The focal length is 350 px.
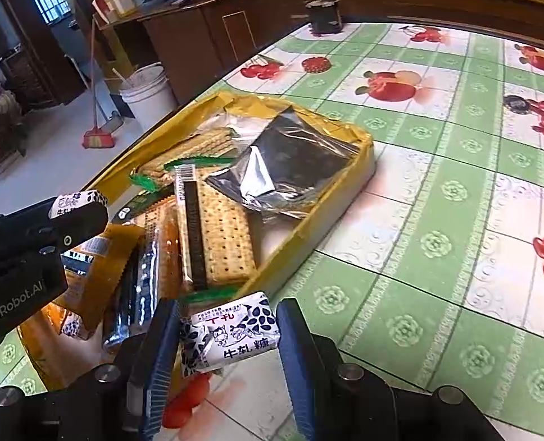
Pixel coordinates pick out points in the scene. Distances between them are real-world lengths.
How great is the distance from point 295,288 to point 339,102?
240mm

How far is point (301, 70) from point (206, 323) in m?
0.428

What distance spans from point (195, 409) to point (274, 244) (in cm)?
13.0

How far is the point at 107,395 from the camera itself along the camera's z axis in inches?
2.58

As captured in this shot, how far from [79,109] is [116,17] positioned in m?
1.594

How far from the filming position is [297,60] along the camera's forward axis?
0.489 m

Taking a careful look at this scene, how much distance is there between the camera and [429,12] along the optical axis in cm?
95.1

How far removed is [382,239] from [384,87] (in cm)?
22.9

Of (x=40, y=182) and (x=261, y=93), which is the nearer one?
(x=261, y=93)

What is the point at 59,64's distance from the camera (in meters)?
2.867

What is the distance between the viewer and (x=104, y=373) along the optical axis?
7.2cm

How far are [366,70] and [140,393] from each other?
0.452 metres

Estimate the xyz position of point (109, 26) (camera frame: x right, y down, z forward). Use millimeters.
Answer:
(-885, -1119, 1582)

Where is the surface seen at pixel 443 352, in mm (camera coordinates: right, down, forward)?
(103, 76, 176)

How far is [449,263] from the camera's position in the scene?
213 mm

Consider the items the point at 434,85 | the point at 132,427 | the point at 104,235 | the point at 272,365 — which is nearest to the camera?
the point at 132,427

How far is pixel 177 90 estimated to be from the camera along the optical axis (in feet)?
5.727

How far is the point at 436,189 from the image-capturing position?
0.259m

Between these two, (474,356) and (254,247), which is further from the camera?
(254,247)

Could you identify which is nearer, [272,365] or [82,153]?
[272,365]

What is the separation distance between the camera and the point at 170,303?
0.112 m

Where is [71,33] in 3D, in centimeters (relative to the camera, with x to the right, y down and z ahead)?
(-233.1, -227.4, 318.9)

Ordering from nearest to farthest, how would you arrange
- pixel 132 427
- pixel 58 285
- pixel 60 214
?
pixel 132 427, pixel 58 285, pixel 60 214
